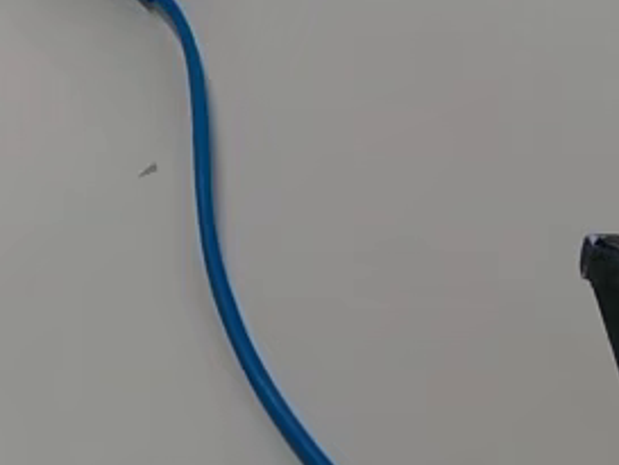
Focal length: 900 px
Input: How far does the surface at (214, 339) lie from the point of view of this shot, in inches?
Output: I'd say 8.7 in.
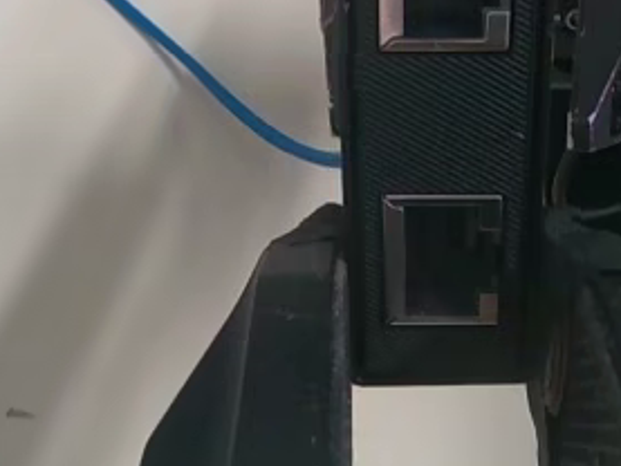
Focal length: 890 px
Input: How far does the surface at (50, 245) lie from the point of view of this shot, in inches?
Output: I'd say 10.0 in.
